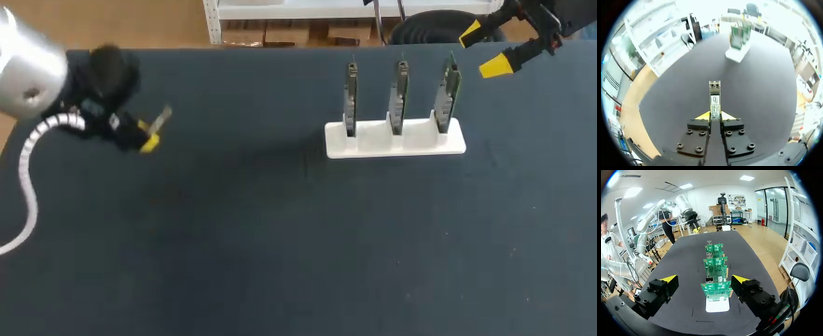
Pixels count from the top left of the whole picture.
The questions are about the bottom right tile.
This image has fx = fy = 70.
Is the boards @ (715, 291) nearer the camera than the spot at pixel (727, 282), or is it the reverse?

spot at pixel (727, 282)

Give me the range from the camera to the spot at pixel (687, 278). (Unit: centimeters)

32.8

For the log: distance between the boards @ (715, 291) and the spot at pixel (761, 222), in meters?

4.804

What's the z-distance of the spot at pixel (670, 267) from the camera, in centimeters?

41.4

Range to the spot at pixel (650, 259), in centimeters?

56.8

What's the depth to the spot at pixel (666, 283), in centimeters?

6.8

